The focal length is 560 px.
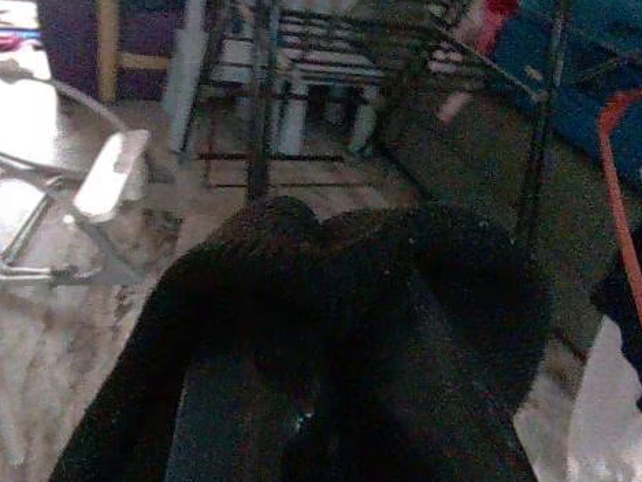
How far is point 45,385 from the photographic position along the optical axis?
884 millimetres

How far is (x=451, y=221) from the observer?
79 millimetres

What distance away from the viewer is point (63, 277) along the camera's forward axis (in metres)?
1.028

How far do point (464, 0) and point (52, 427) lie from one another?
116.5 cm

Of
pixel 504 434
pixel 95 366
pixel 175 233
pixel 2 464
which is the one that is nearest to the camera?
pixel 504 434

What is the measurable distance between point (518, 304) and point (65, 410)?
92.6 centimetres

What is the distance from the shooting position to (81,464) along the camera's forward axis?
0.067m

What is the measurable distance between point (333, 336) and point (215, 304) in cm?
1.5

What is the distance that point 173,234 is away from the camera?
126.1 cm

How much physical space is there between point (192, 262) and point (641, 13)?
1182 millimetres

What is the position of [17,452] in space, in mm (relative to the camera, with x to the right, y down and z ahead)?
(-443, 309, 793)

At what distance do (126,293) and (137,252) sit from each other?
12.9 cm

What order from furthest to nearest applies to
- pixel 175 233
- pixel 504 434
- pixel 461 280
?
pixel 175 233 > pixel 461 280 > pixel 504 434

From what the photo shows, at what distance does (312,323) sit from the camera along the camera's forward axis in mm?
64

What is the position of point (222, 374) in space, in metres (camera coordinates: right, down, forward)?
(-0.011, 0.014, 0.060)

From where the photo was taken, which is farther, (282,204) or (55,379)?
(55,379)

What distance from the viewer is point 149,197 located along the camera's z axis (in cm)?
134.2

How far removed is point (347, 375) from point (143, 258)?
3.861 feet

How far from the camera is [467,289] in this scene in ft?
0.278

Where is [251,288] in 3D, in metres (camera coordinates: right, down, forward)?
(-0.008, 0.005, 0.065)

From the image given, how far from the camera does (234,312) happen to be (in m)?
0.066

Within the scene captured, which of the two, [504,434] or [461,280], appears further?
[461,280]

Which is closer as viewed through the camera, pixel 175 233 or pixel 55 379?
pixel 55 379
